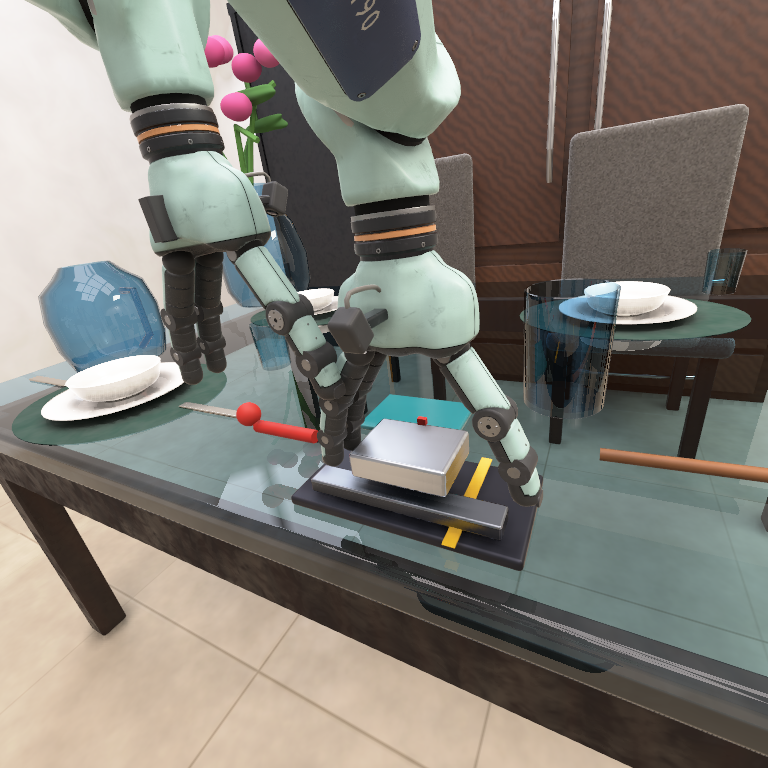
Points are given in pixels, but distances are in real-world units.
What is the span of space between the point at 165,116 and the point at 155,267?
3161 millimetres

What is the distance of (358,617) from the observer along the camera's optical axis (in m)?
0.423

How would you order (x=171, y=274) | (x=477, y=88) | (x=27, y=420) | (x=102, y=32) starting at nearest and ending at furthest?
(x=102, y=32) < (x=171, y=274) < (x=27, y=420) < (x=477, y=88)

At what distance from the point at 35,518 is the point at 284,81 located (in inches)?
113.76

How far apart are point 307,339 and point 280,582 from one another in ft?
1.058

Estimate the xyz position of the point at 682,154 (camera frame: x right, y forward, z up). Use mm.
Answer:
(1136, 1508, 873)

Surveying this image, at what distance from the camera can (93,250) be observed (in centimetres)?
257.5

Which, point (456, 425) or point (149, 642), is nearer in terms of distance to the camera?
point (456, 425)

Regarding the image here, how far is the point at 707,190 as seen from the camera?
151.8 cm

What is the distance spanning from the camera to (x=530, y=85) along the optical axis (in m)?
1.737

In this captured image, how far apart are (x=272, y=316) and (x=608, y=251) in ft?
6.145

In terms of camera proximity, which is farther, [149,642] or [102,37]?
[149,642]

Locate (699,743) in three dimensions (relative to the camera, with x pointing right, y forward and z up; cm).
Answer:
(22.4, 28.1, -25.5)

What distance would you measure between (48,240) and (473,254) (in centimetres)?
248.9

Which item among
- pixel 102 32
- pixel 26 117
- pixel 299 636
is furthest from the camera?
pixel 26 117

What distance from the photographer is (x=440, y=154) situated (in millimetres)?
2016

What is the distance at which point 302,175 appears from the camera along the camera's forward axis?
2.870 metres

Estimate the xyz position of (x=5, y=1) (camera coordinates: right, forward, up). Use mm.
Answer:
(-2011, 2106, 2033)

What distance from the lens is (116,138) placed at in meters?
2.633

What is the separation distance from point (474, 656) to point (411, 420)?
27.6 cm

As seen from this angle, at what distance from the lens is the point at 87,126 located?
2.483 meters

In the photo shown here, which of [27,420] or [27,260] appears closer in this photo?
[27,420]

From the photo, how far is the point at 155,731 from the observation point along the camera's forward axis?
91.9 cm
